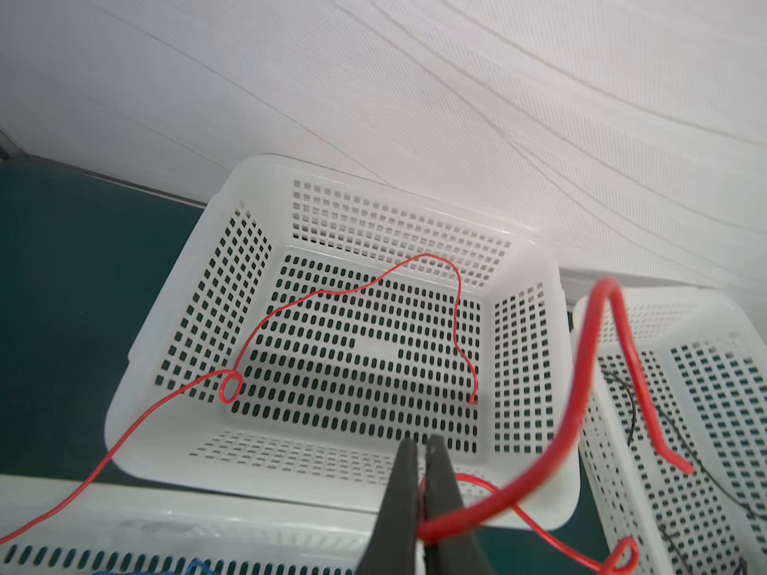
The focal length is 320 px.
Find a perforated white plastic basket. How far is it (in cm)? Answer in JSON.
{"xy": [356, 372], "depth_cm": 35.5}
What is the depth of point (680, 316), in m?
0.428
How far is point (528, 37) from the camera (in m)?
0.210
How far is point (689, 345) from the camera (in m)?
0.447
